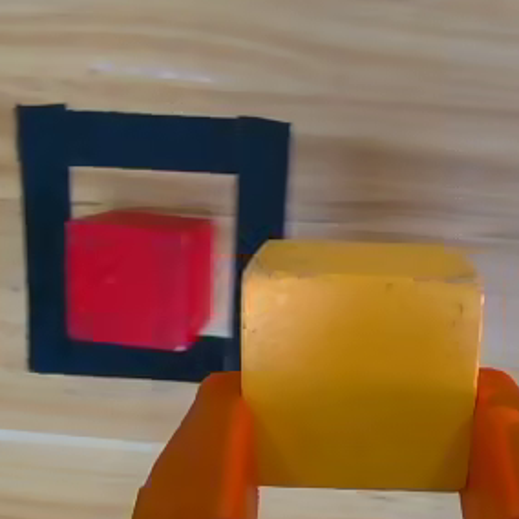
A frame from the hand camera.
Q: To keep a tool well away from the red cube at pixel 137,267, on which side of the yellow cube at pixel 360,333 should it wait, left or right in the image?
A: right
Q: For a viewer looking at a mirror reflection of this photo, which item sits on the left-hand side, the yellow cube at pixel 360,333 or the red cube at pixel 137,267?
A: the yellow cube
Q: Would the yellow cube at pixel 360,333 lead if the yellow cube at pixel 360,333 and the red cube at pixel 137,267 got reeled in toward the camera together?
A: yes
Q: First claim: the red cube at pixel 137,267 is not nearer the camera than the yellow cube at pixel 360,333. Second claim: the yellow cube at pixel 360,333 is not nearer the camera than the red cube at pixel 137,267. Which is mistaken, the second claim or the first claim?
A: the second claim
